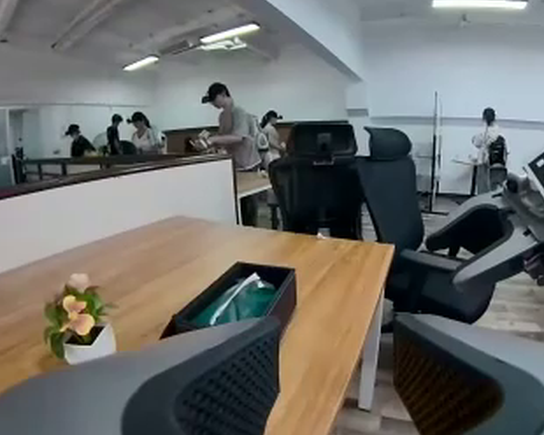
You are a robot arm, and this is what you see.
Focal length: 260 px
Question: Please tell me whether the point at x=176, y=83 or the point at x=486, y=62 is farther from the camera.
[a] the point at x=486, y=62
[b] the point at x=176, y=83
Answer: [b] the point at x=176, y=83

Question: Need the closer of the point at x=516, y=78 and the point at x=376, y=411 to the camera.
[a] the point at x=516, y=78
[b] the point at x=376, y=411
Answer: [b] the point at x=376, y=411

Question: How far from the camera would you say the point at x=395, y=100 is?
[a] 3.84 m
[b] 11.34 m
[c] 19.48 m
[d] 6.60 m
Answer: [a] 3.84 m

